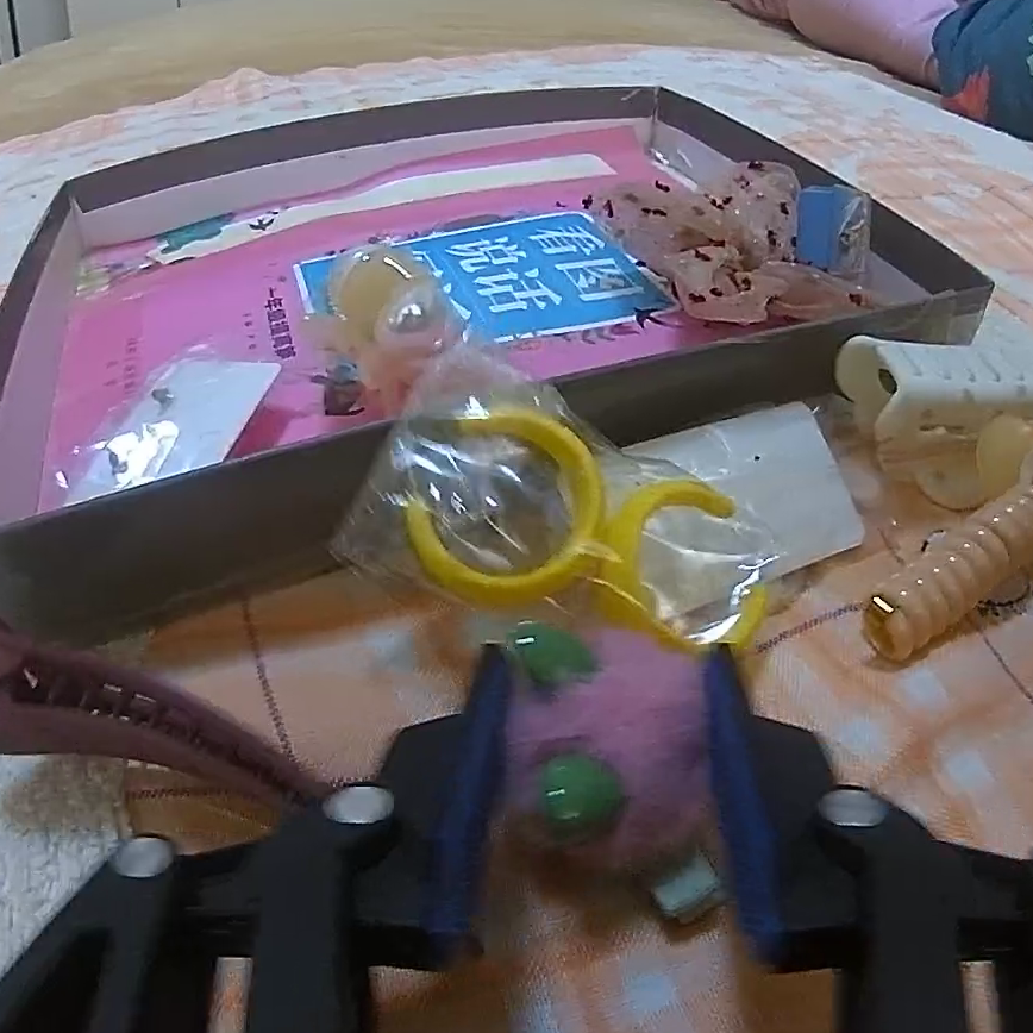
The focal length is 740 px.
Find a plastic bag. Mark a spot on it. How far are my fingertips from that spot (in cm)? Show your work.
Where the fingertips would meet: pixel (600, 684), depth ~ 13.1 cm
Plastic bag: pixel (494, 500), depth ~ 13.2 cm
Forward = object depth - fingertip depth = 13.2 - 13.1 = 0.1 cm
Right of the fingertips ~ -1.9 cm
Down from the fingertips ~ -3.3 cm
Distance = sqrt(forward**2 + right**2 + down**2) = sqrt(0.1**2 + (-1.9)**2 + (-3.3)**2) = 3.8 cm
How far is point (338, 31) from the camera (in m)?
0.67
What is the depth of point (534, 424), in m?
0.14
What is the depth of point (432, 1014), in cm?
9.1
